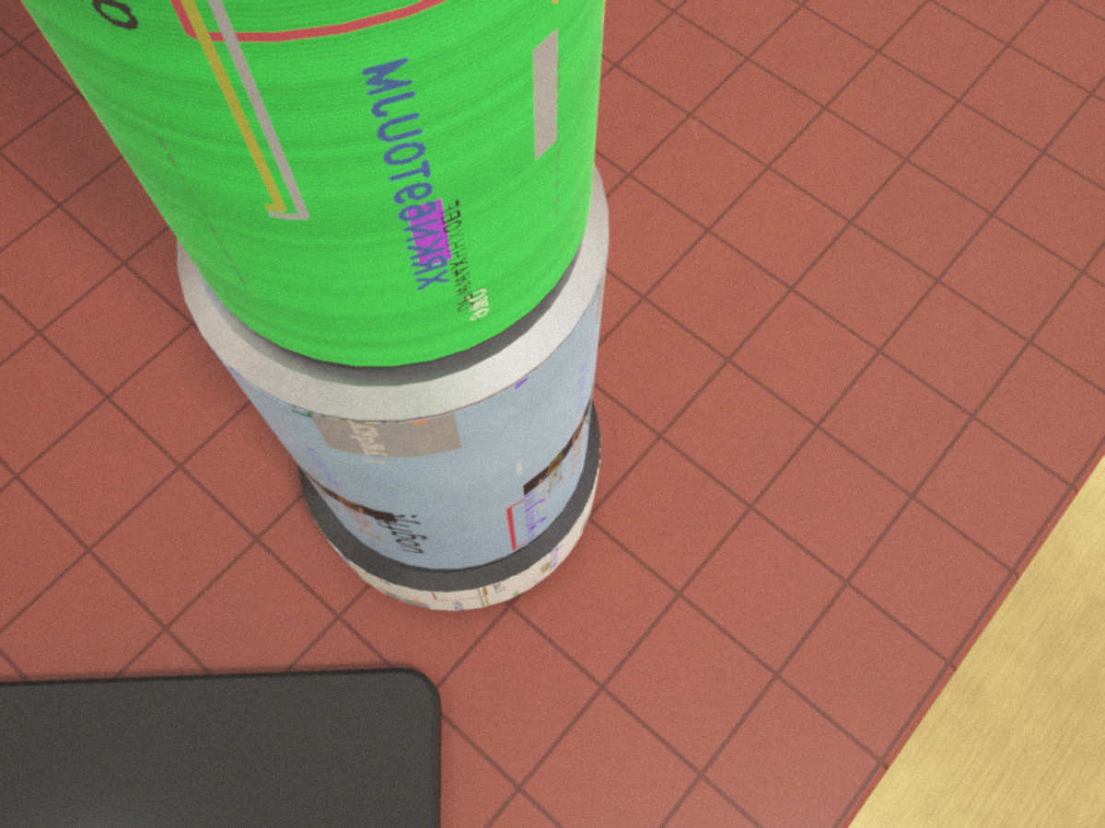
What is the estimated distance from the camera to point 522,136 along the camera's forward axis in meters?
0.11

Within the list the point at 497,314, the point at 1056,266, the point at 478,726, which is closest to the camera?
the point at 497,314

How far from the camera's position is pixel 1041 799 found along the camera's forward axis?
36.54 inches

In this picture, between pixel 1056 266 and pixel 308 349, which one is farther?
pixel 1056 266

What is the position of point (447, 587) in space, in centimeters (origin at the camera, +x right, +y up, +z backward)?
(-2.7, -4.6, -24.7)

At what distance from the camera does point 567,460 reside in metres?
0.21

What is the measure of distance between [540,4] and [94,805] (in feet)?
0.80

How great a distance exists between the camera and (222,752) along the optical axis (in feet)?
0.83

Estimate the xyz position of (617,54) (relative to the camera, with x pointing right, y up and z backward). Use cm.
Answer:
(2.5, 13.7, -35.8)

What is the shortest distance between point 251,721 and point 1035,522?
0.779 feet

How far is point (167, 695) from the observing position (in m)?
0.26

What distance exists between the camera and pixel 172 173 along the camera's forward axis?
0.10 metres

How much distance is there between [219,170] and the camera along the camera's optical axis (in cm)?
9.9

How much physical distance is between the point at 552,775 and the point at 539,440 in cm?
12.2

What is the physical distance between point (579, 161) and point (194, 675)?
0.20m

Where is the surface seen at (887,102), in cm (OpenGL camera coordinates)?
(12.4, 11.6, -34.9)

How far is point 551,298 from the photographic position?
152 millimetres

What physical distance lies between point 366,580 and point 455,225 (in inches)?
6.93

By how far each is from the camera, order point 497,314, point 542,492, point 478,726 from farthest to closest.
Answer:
1. point 478,726
2. point 542,492
3. point 497,314

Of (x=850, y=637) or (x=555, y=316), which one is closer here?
(x=555, y=316)

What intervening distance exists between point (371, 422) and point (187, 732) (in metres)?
0.15

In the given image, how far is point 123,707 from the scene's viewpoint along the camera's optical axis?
258 mm

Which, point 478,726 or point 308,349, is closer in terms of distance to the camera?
point 308,349
